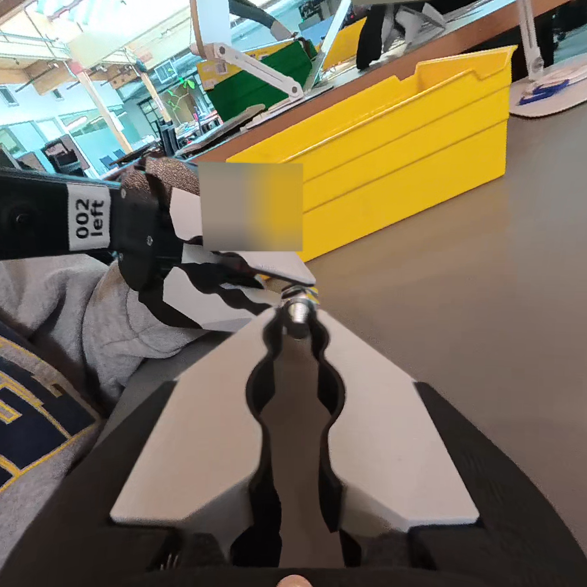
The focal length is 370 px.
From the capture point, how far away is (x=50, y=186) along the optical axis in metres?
0.211

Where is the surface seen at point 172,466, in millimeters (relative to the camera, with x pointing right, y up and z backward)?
(-24, -35, -69)

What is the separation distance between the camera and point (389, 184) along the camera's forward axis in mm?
370

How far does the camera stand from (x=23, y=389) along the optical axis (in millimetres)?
261

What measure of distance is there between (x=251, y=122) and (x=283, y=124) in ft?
0.377

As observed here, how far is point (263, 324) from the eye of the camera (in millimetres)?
121

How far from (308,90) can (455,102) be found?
1.778 feet

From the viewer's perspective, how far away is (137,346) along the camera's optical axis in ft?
1.093

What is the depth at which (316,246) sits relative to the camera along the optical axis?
1.299 ft

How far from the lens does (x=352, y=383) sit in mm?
93

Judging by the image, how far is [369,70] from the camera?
0.697 m

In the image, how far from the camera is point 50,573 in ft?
0.169

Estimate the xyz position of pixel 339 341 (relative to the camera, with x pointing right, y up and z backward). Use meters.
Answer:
(0.014, -0.015, -0.111)

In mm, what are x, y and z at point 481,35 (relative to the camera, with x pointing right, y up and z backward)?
(290, 388, -628)

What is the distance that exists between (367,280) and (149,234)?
179 mm
